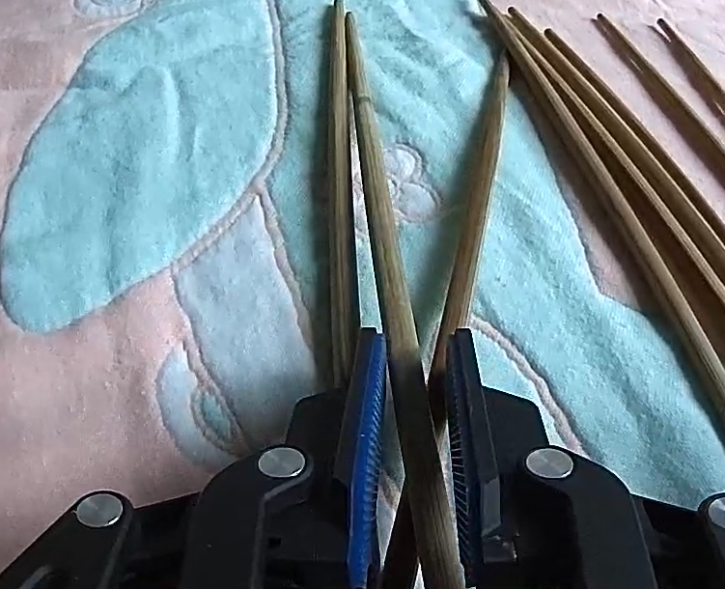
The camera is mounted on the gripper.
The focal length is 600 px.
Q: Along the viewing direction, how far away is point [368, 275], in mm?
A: Its depth is about 162 mm.
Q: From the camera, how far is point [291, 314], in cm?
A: Close to 15 cm.
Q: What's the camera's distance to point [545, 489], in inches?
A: Point [545, 489] sits about 3 in away.
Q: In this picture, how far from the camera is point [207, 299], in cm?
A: 16 cm, roughly.
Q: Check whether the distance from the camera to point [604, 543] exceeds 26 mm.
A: yes
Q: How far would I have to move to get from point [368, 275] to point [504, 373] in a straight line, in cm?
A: Looks like 4 cm.
